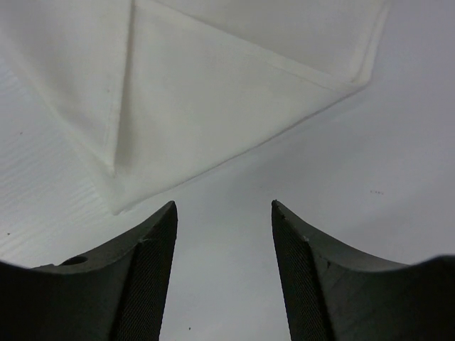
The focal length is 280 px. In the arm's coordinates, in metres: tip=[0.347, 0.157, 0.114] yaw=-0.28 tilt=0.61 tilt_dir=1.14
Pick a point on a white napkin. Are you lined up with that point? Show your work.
White napkin: pixel (223, 74)
Spot straight below the gripper: (211, 163)
Offset right in the picture: about 0.011 m
Offset up in the picture: about 0.076 m
Picture right, in the arm's axes = (cos(yaw), sin(yaw)) = (cos(-0.28), sin(-0.28)) = (0.961, -0.276)
Picture up, in the arm's axes = (-sin(yaw), cos(yaw)) = (0.276, 0.961)
Move = offset right * picture right + offset up * picture up = 0.011 * (0.961, -0.276) + 0.076 * (0.276, 0.961) = (0.032, 0.070) m
Goal = tip + move = (0.347, 0.157) + (0.032, 0.070) = (0.379, 0.227) m
Distance to move = sqrt(0.032^2 + 0.070^2) = 0.077 m
Lined up (within 0.02 m)? 0.077 >= 0.02, so no
